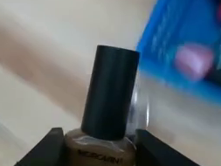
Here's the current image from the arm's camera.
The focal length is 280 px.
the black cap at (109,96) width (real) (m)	0.015
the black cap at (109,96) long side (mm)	30
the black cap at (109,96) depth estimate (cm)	9.3
